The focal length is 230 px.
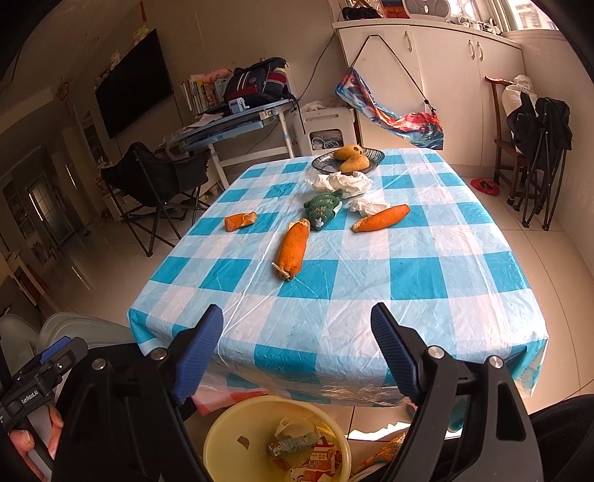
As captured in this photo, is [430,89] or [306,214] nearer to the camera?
[306,214]

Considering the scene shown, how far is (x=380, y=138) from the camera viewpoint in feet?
3.716

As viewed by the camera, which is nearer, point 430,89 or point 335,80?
point 430,89

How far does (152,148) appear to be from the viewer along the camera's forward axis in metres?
1.783

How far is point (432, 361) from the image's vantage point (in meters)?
0.064

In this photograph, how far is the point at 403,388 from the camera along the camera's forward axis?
0.066 m

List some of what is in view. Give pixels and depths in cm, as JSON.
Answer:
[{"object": "yellow bin", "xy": [227, 434], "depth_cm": 27.0}, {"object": "checked table", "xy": [427, 260], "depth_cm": 20.8}, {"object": "plastic tablecloth", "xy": [371, 267], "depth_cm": 22.3}]

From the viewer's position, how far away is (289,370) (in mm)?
169

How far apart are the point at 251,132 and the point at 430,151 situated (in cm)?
138.6

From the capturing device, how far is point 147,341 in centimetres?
25.5

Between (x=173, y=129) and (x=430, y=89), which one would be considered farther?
(x=173, y=129)

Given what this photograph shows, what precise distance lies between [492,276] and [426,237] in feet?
0.304

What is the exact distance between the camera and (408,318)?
166 millimetres

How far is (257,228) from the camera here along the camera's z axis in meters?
0.337

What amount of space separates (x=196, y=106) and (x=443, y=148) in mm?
1608

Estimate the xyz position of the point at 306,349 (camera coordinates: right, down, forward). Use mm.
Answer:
(7, 80, 170)

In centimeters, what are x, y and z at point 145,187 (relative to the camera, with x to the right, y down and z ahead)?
(-74.9, -30.5, 91.8)

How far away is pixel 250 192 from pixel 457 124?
49.79 inches
